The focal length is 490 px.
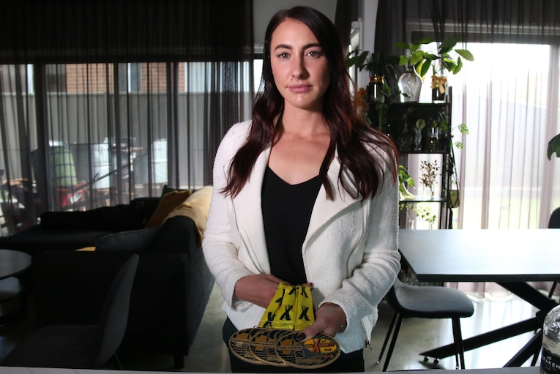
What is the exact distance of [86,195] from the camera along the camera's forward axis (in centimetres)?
539

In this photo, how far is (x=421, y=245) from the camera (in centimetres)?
224

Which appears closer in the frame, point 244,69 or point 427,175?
point 427,175

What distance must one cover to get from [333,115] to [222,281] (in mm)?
456

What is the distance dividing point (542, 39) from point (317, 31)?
3565 mm

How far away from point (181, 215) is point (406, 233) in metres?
1.30

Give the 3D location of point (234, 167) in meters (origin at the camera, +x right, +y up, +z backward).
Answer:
(-0.10, 0.04, -1.12)

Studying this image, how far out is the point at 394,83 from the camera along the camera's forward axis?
3.61 metres

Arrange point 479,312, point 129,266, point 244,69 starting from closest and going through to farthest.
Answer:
point 129,266
point 479,312
point 244,69

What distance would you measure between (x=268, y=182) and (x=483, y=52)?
3311 millimetres

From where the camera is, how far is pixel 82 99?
5.26 metres

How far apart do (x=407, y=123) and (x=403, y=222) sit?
811 mm

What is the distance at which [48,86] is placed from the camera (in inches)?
207

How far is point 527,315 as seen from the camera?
3282mm

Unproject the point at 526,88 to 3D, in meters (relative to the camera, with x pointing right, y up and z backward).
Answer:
(1.95, 0.78, -3.82)

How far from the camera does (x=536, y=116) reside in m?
3.86

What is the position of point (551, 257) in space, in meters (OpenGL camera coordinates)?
(1.14, -0.29, -2.01)

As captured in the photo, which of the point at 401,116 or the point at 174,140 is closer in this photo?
the point at 401,116

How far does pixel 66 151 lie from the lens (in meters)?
5.34

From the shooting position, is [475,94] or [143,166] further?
[143,166]

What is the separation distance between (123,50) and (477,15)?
347 cm

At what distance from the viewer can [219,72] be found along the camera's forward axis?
512cm

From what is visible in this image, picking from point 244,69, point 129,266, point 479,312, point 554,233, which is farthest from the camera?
point 244,69
